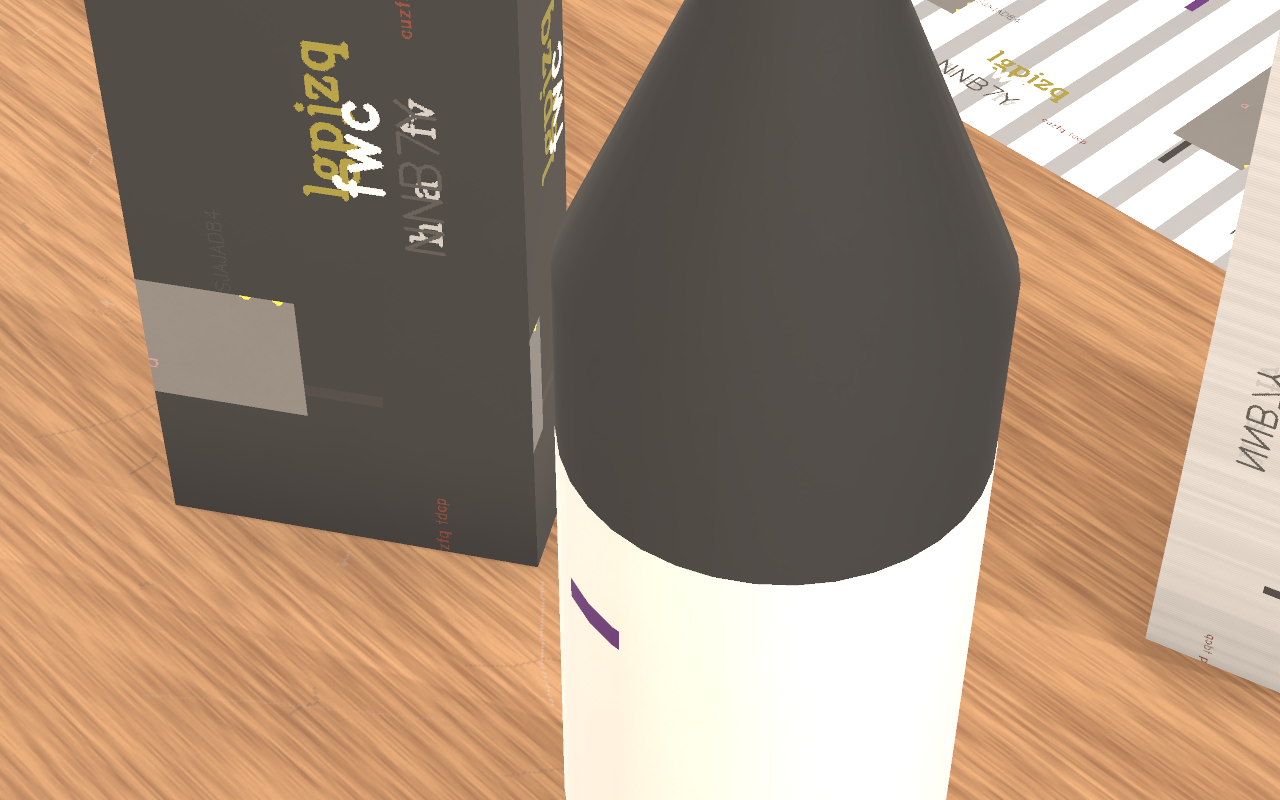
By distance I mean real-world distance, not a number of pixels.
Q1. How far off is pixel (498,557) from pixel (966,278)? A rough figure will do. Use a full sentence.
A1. The distance from pixel (966,278) to pixel (498,557) is 10 inches.

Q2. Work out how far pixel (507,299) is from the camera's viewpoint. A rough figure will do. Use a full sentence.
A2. Pixel (507,299) sits 21 inches from the camera.

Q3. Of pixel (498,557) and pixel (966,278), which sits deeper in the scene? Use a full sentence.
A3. Of pixel (498,557) and pixel (966,278), the one sitting further away is pixel (498,557).

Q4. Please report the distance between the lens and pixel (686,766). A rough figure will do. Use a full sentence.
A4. Relative to the camera, pixel (686,766) sits at a depth of 17 inches.

